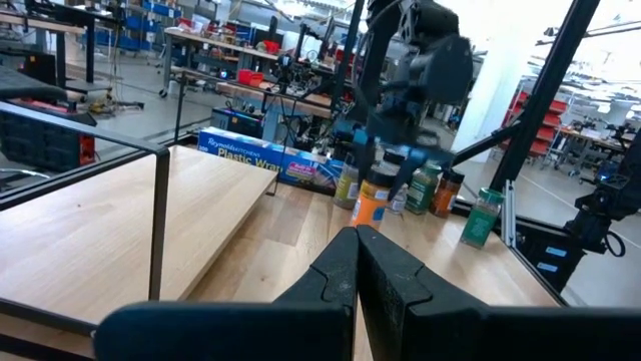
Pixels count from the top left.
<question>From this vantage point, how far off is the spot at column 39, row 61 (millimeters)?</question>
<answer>The depth of the spot at column 39, row 61 is 2760mm.</answer>
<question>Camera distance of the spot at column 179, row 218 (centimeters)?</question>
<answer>Relative to the camera, the spot at column 179, row 218 sits at a depth of 35.8cm.</answer>
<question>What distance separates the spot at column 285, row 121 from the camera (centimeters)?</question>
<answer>The spot at column 285, row 121 sits 204.2cm from the camera.</answer>
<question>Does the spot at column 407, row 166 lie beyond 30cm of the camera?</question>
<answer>yes</answer>
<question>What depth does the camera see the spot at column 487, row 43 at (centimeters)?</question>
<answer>Along the camera's viewing axis, the spot at column 487, row 43 is 327.4cm out.</answer>
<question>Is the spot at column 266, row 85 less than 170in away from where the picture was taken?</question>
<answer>yes</answer>
